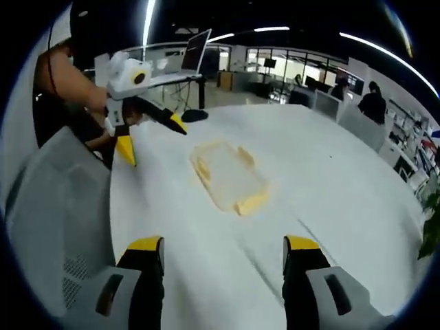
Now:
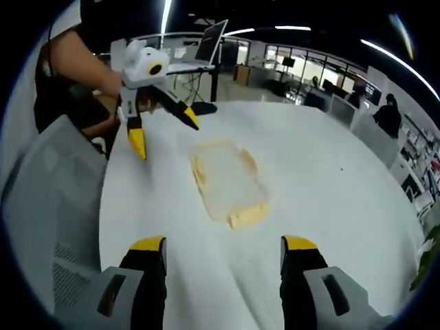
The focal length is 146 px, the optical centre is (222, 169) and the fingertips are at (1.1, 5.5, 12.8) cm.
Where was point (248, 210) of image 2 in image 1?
[251, 198]
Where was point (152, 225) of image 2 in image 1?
[163, 223]
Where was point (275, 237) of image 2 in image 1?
[280, 221]
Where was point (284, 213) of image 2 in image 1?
[284, 198]
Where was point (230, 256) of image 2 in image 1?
[241, 239]
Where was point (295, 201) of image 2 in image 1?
[292, 187]
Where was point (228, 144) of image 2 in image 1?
[224, 145]
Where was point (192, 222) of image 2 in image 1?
[202, 214]
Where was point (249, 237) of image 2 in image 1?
[256, 221]
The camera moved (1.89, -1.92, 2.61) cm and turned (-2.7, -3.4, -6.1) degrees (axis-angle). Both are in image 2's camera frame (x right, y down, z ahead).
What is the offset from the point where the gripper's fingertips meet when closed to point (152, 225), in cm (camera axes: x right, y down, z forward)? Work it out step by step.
Same point in image 1: (163, 223)
Lens distortion: too large to triangulate
Estimated depth ≈ 18.3 cm
Right of the camera ≈ -10.1 cm
Down from the camera ≈ 8.1 cm
Offset = (right, down, depth) − fingertips = (-10.1, 8.1, 18.3) − (1.1, 5.5, 12.8) = (-11.2, 2.6, 5.5) cm
If I closed now, would that point be between the fingertips? no
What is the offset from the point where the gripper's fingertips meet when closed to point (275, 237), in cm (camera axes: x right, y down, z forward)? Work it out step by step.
Same point in image 1: (280, 221)
Lens distortion: too large to triangulate
Estimated depth ≈ 18.7 cm
Right of the camera ≈ 7.7 cm
Down from the camera ≈ 10.0 cm
Offset = (right, down, depth) − fingertips = (7.7, 10.0, 18.7) − (1.1, 5.5, 12.8) = (6.6, 4.5, 5.9) cm
If I closed now, would that point be between the fingertips? no
